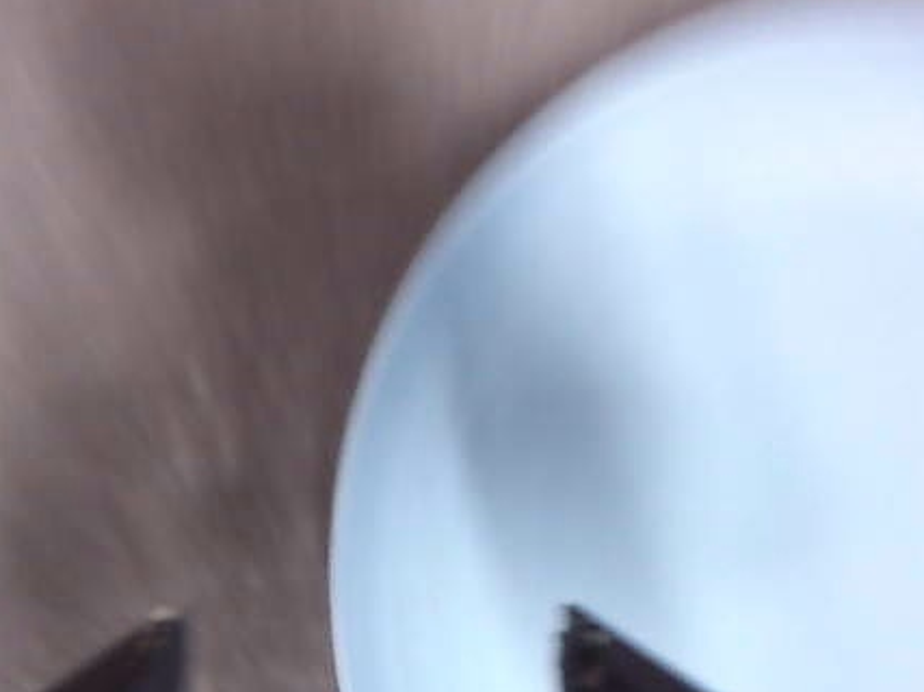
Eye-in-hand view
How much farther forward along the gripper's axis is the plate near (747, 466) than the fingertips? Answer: 7.2 cm.
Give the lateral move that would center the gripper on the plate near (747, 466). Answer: 7.7 cm to the right.
